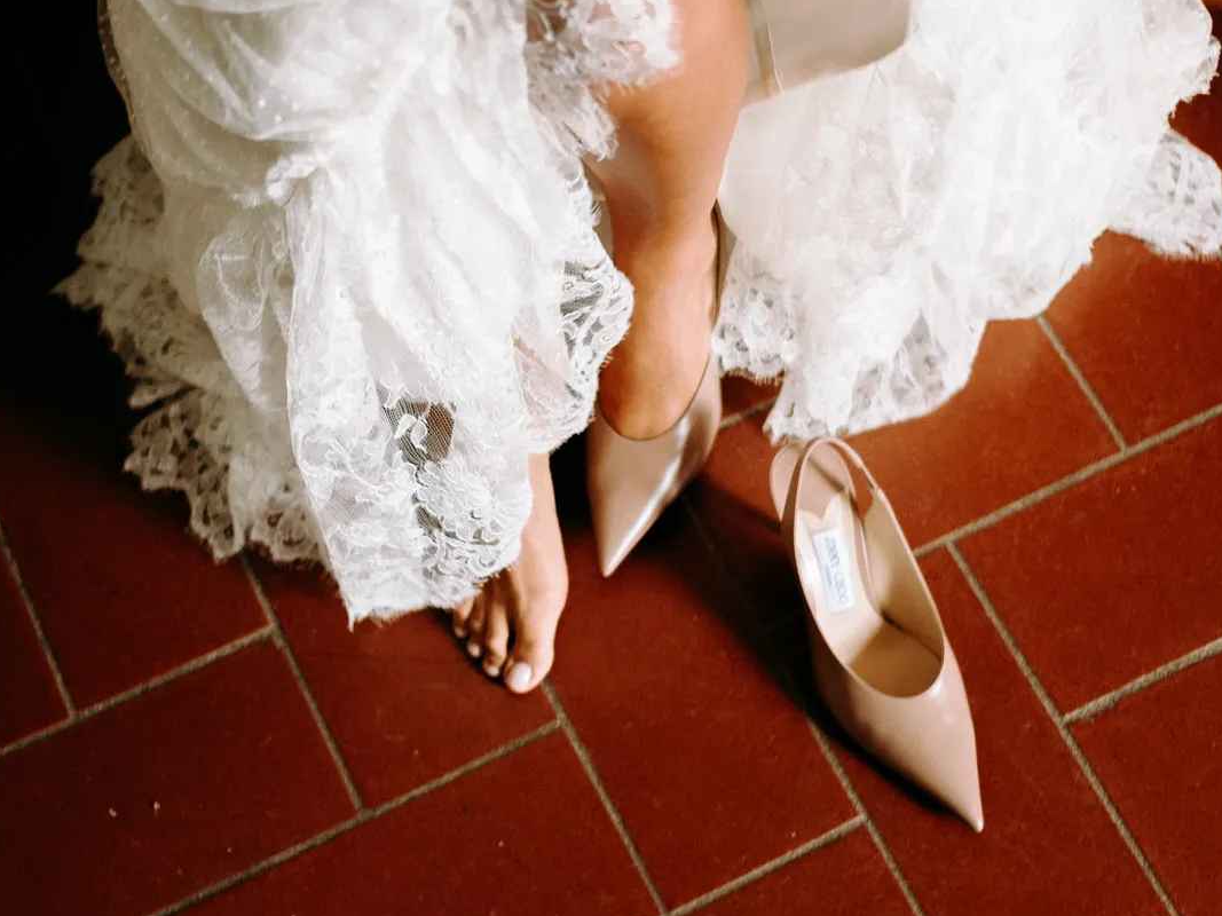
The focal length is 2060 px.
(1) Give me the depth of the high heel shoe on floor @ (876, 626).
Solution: 47 inches
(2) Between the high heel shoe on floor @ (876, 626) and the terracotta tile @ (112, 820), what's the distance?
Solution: 18 inches
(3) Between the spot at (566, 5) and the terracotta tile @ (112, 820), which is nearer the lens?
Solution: the spot at (566, 5)
